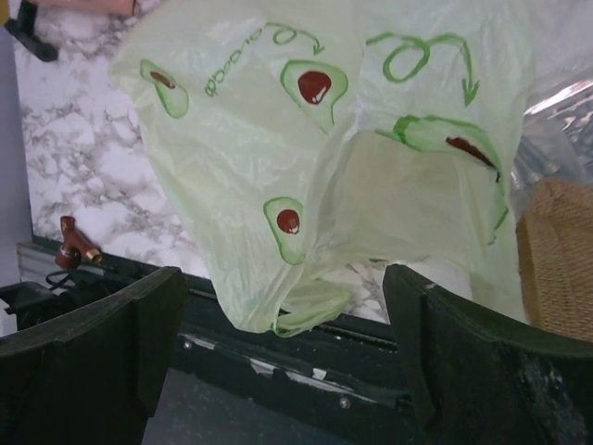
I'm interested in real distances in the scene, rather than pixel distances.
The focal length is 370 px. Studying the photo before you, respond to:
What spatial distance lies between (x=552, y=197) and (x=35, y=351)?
0.273m

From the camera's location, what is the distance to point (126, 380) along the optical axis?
0.098 m

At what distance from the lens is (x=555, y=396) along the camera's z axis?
53mm

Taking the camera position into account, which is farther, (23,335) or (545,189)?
(545,189)

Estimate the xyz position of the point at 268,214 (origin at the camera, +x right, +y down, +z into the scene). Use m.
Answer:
(-0.025, -0.008, 0.296)

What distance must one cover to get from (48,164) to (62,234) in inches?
5.14

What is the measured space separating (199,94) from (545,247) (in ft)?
0.859

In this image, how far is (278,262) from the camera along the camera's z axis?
30.0cm

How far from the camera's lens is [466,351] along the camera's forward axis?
0.078 meters

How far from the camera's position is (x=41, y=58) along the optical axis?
556mm

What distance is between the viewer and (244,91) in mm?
256

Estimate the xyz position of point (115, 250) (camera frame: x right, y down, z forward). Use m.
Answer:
(-0.292, 0.042, 0.575)

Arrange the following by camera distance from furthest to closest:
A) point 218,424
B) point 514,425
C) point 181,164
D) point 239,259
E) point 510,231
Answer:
point 218,424 → point 181,164 → point 239,259 → point 510,231 → point 514,425

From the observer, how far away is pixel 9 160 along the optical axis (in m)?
0.696

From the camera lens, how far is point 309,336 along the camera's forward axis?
420mm

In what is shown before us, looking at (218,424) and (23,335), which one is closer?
(23,335)

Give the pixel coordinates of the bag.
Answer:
(325, 140)

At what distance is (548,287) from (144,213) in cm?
49.7
